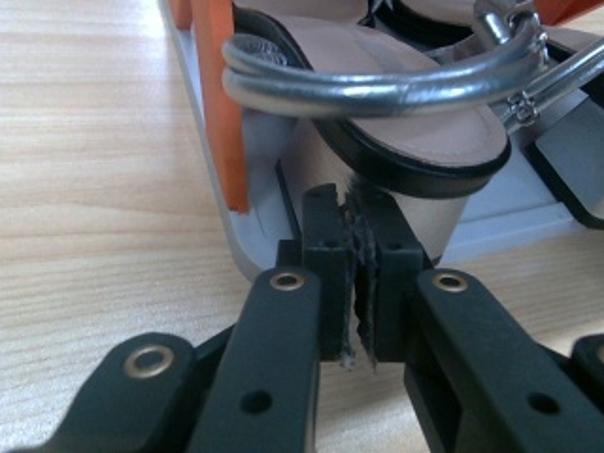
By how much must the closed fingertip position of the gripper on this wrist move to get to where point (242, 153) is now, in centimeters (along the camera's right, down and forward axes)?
(-2.8, -1.8, 2.4)

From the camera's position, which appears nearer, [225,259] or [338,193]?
[338,193]

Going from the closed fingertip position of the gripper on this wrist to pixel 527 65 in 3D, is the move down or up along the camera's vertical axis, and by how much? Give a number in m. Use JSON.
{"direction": "up", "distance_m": 0.032}

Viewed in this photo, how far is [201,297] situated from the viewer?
13.1 centimetres

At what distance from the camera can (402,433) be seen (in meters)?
0.118

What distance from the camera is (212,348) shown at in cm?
6.9

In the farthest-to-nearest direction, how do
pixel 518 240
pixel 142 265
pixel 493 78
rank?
pixel 518 240 > pixel 142 265 > pixel 493 78

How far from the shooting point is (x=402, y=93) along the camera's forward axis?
83 millimetres

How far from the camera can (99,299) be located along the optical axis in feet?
0.411

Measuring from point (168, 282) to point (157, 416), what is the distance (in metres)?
0.085

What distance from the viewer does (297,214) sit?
13.6 cm

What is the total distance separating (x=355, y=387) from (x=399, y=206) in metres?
0.060

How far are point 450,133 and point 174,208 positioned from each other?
98mm

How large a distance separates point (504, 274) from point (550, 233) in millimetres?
33

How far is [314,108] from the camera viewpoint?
0.270ft

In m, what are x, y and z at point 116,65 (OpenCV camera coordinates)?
(-0.084, -0.073, 0.187)

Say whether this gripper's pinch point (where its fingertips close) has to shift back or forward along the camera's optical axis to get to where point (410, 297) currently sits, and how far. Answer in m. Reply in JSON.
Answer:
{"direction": "back", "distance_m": 0.030}

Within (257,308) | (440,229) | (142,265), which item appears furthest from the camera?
(142,265)

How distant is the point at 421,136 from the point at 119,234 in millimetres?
102

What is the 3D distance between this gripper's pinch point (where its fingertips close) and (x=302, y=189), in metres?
0.020

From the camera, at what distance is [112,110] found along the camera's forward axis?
17.1cm

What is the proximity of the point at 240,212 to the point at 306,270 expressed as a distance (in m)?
0.065

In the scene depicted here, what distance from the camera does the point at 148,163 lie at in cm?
15.8

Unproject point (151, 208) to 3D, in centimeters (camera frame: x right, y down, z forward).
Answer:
(-5.3, -0.6, 14.7)

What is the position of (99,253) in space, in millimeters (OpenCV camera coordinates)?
(-65, 9, 133)

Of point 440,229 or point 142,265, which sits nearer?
point 440,229

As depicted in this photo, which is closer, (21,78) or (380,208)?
(380,208)
